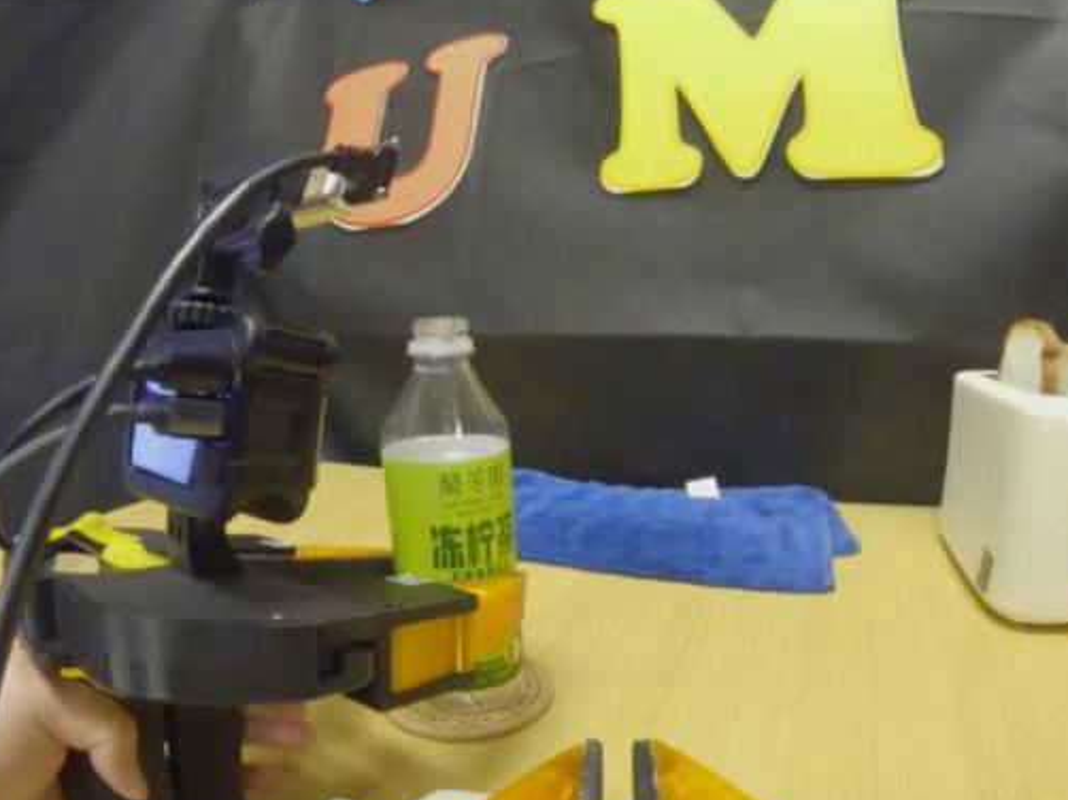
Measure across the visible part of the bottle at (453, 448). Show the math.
Actual size ≈ 5.0 cm
Endpoints: (381, 452), (510, 445)
Size in pixels = √((510 − 381)² + (452 − 445)²) = 129 px
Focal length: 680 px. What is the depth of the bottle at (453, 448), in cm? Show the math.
Depth = focal length × actual size / size in pixels = 680 × 5.0 / 129 = 26.4 cm
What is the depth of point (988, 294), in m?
0.539
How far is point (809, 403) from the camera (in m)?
0.648
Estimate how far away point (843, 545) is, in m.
0.550
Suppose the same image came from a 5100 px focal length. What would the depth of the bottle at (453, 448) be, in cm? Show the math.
Depth = focal length × actual size / size in pixels = 5100 × 5.0 / 129 = 197.7 cm
